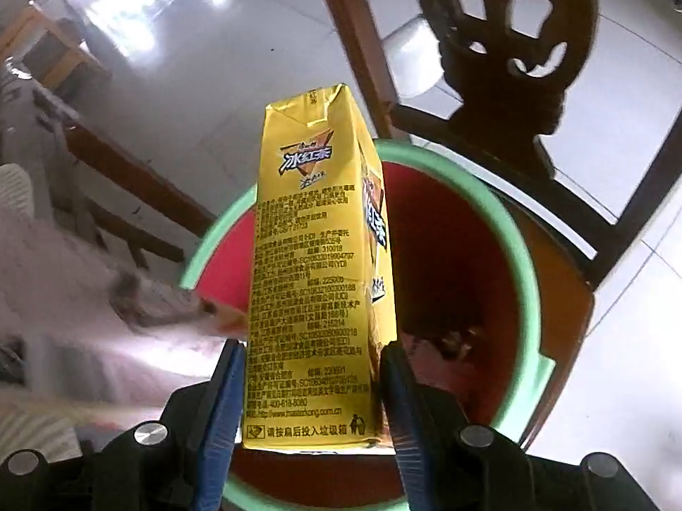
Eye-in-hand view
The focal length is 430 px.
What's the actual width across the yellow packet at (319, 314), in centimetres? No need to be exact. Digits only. 4
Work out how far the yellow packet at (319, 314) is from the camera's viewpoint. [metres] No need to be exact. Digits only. 0.12
